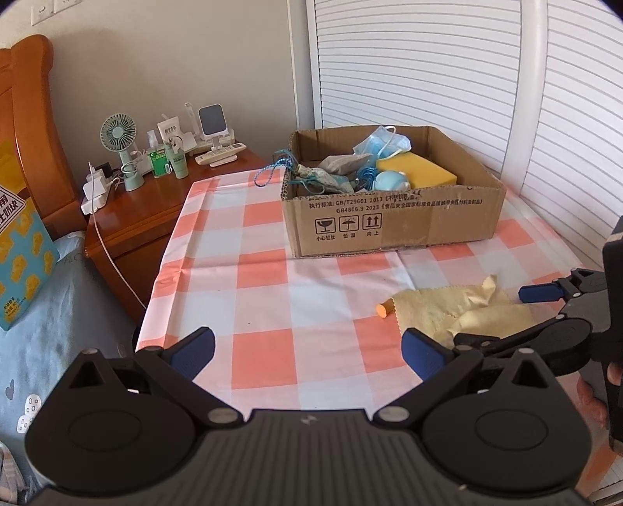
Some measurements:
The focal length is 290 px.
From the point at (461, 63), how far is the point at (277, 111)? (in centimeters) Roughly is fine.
69 centimeters

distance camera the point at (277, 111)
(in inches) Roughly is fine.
38 inches

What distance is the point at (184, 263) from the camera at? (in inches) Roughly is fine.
13 inches

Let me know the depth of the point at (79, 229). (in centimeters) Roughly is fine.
59 centimeters

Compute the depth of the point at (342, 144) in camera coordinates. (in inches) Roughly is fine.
19 inches

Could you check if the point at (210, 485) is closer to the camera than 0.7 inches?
no

